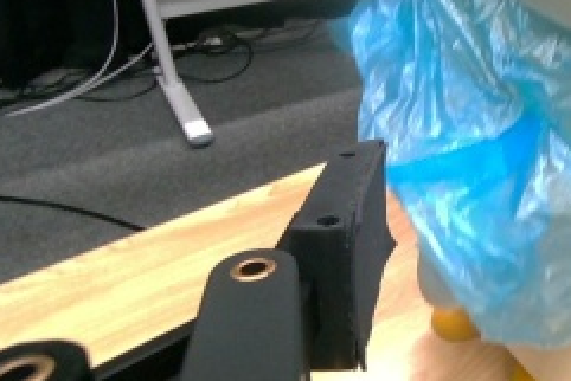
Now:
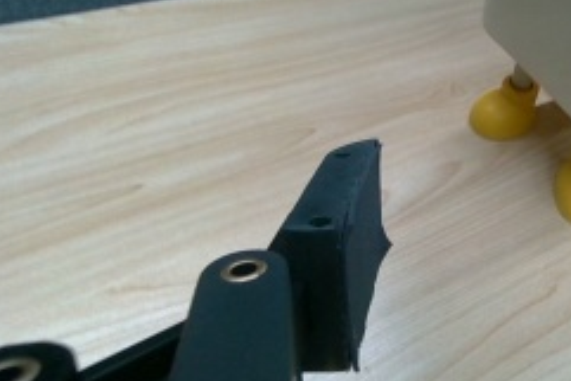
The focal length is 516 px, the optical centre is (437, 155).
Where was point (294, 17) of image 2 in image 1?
[269, 231]
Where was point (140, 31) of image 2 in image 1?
[131, 270]
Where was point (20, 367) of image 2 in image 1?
on the gripper
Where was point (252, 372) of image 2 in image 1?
on the gripper
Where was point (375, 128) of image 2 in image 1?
hidden
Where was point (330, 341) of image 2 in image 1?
on the gripper
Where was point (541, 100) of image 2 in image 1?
hidden
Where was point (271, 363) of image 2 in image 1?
on the gripper
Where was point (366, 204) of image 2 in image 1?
on the gripper
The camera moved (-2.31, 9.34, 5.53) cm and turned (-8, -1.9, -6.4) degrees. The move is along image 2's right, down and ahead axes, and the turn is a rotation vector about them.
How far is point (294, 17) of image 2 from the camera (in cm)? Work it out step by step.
Match in image 1: (269, 231)
Lens distortion: small
With the camera's turn undone = (269, 231) rotated by (8, 1.9, 6.4) degrees = (286, 140)
Parallax in y = 140 − 17 = 123 px
Pixels from centre = 140 − 155 = -15 px
Depth = (focal length × move down − pixels from centre × move ahead) / parallax = (516 × 9.34 − (-15) × 5.53) / 123 = (4819.44 − (-82.95)) / 123 = 4902.39 / 123 = 39.9 cm
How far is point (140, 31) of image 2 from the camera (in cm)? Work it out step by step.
Match in image 1: (131, 270)
Lens distortion: small
With the camera's turn undone = (131, 270) rotated by (8, 1.9, 6.4) degrees = (152, 162)
Parallax in y = 162 − 31 = 131 px
Pixels from centre = 162 − 155 = 7 px
Depth = (focal length × move down − pixels from centre × move ahead) / parallax = (516 × 9.34 − 7 × 5.53) / 131 = (4819.44 − 38.71) / 131 = 4780.73 / 131 = 36.5 cm
